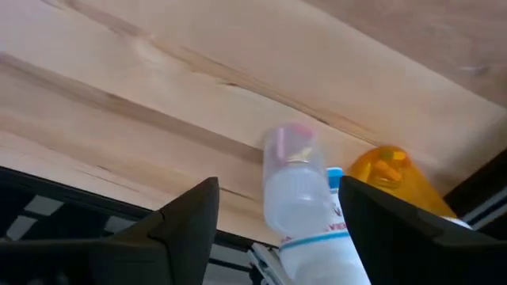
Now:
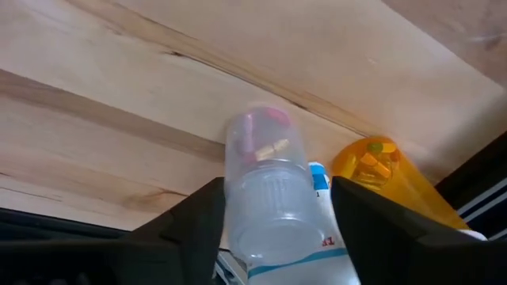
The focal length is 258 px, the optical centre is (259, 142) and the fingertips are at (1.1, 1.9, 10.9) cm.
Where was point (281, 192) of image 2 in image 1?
[304, 181]
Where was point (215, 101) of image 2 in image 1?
[258, 118]
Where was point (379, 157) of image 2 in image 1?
[391, 164]
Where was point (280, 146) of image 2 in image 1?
[304, 152]
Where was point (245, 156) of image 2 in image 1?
[277, 158]
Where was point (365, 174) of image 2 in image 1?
[379, 177]
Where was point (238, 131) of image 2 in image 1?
[272, 140]
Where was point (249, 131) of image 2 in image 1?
[281, 140]
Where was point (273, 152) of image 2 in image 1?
[299, 156]
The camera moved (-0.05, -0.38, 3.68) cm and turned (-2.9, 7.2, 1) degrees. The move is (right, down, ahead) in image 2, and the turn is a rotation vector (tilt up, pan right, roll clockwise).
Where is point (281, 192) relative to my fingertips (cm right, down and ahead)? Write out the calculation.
Match in image 1: (304, 181)
Lens distortion: small
Corrected for the turn = (304, 181) rotated by (2.9, -7.2, -1) degrees = (272, 167)
Shift in y = 167 − 192 = -25 px
Pixels from centre = 167 − 142 = 25 px
Depth = (focal length × move down − pixels from centre × move ahead) ÷ shift = (258 × (-0.38) − 25 × 3.68) ÷ (-25) = (-98.04 − 92) ÷ (-25) = -190.04 ÷ (-25) = 7.6 cm
Right of the camera = (x − centre x) × depth ÷ focal length = (281 − 259) × 7.6 ÷ 258 = 0.6 cm
Down from the camera = (y − centre y) × depth ÷ focal length = (192 − 142) × 7.6 ÷ 258 = 1.5 cm
Offset = (right, down, depth) − fingertips = (0.6, 1.5, 7.6) − (1.1, 1.9, 10.9) = (-0.5, -0.4, -3.3) cm
Would closing now pinch that exact spot? maybe
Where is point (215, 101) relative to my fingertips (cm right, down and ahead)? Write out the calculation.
Match in image 1: (258, 118)
Lens distortion: small
Corrected for the turn = (258, 118) rotated by (2.9, -7.2, -1) degrees = (225, 105)
Shift in x = 225 − 215 = 10 px
Pixels from centre = 225 − 259 = -34 px
Depth = (focal length × move right − pixels from centre × move ahead) ÷ shift = (258 × (-0.05) − (-34) × 3.68) ÷ 10 = (-12.9 − (-125.12)) ÷ 10 = 112.22 ÷ 10 = 11.2 cm
Right of the camera = (x − centre x) × depth ÷ focal length = (215 − 259) × 11.2 ÷ 258 = -1.9 cm
Down from the camera = (y − centre y) × depth ÷ focal length = (101 − 142) × 11.2 ÷ 258 = -1.8 cm
Offset = (right, down, depth) − fingertips = (-1.9, -1.8, 11.2) − (1.1, 1.9, 10.9) = (-3.0, -3.7, 0.3) cm
Would closing now pinch that exact spot? no
